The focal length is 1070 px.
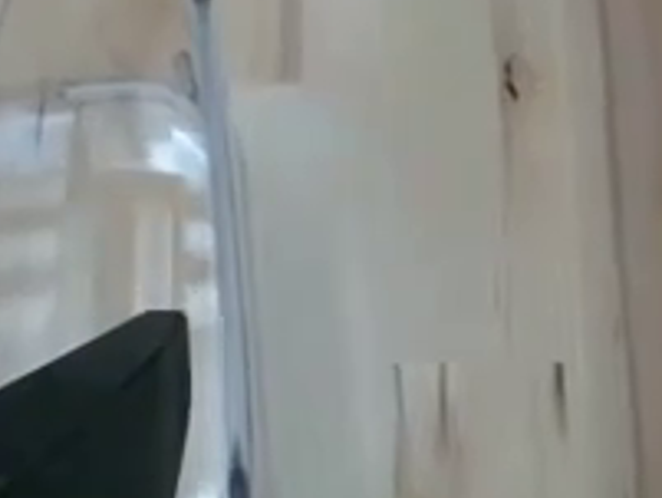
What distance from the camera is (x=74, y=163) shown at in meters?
0.266

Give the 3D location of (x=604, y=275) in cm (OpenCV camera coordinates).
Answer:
(6.4, 0.6, 24.9)

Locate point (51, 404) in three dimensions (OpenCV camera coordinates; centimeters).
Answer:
(-2.1, 1.2, 8.4)

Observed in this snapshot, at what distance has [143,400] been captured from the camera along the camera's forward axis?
9.3 centimetres

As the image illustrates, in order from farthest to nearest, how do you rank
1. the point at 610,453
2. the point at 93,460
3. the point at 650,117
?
the point at 650,117
the point at 610,453
the point at 93,460

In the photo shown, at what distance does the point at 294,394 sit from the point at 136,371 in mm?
157

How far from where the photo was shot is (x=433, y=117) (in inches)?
10.33

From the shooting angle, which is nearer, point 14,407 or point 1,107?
point 14,407

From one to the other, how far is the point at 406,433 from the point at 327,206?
57 mm

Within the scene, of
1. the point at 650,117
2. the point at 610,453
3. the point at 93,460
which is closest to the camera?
the point at 93,460

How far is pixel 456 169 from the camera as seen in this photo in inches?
10.17

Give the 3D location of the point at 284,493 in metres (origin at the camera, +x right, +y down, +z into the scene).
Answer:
(-0.010, 0.054, 0.241)

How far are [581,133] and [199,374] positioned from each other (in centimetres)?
10.8

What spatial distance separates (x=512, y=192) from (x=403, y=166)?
2.7 cm

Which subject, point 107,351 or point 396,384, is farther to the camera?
point 396,384

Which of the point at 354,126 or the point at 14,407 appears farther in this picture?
the point at 354,126

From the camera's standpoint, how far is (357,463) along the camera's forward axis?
241mm

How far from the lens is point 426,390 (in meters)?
0.244

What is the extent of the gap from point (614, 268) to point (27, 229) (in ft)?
0.461

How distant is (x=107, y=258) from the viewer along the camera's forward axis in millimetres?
258

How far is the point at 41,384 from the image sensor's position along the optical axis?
89 millimetres

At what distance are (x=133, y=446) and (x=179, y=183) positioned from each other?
0.577ft

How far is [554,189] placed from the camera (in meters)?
0.255
